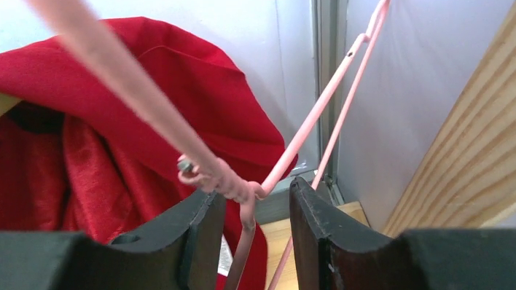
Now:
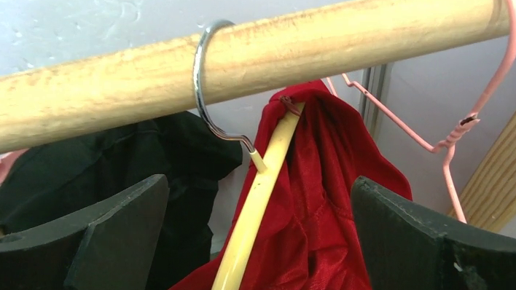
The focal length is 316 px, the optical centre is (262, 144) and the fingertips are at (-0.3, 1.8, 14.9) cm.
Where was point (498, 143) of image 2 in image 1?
[443, 136]
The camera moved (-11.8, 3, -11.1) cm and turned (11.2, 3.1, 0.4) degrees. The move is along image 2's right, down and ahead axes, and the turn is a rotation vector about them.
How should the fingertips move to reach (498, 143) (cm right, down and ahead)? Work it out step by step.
In image 1: (443, 136)
Lens distortion: small
Without the rotation = (443, 136) rotated by (-11.2, -3.1, -0.4) degrees = (423, 196)
Shift in x = 423 - 498 = -75 px
Pixels from centre = 423 - 262 = 161 px
Depth = (focal length * move right - pixels from centre * move ahead) / shift = (316 * (-11.8) - 161 * (-11.1)) / (-75) = (-3728.8 - (-1787.1)) / (-75) = -1941.7 / (-75) = 25.9 cm
Right of the camera ≈ 19.6 cm
Down from the camera ≈ -0.1 cm
Offset = (right, down, depth) - fingertips = (19.6, -0.1, 25.9) - (-0.3, 1.8, 14.9) = (19.9, -1.9, 11.0) cm
Between the fingers? no
